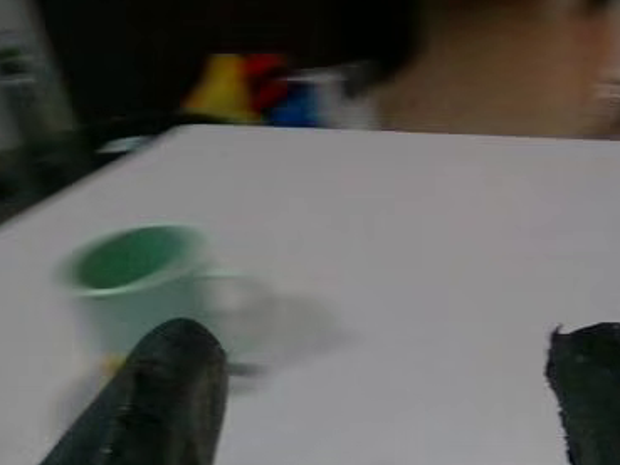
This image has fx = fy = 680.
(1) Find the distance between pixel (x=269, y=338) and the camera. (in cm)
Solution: That's 41.2 cm.
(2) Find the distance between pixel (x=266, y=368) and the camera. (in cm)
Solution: That's 38.7 cm.
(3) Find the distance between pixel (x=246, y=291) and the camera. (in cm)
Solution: That's 45.9 cm.
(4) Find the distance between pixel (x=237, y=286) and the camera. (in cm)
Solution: That's 46.6 cm.
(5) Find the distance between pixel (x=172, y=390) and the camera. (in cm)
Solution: That's 7.8 cm.
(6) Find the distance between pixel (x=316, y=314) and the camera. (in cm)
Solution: That's 42.5 cm.
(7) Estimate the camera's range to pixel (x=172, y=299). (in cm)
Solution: Somewhere near 35.4 cm.
